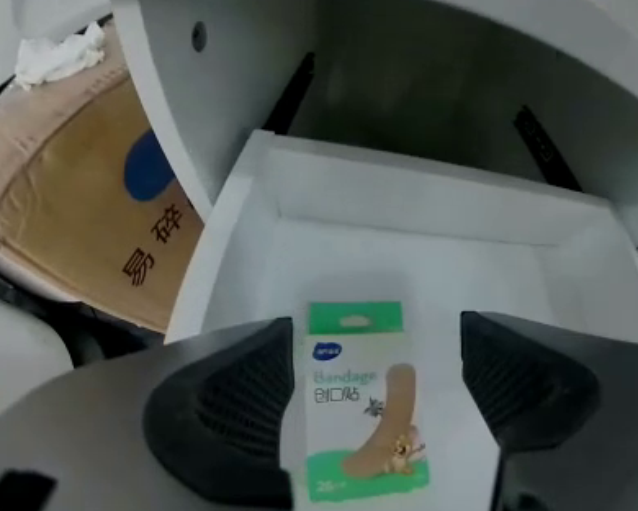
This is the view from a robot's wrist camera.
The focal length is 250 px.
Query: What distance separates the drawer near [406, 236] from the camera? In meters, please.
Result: ~0.206 meters
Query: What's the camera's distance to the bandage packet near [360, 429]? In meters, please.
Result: ~0.146 meters
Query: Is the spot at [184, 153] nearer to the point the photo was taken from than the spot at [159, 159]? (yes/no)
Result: yes
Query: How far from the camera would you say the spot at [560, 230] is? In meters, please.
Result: ~0.172 meters
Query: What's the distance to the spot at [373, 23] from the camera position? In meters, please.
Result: ~0.286 meters
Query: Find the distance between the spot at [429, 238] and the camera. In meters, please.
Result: ~0.204 meters
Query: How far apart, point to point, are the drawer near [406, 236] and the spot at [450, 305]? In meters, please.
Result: ~0.069 meters
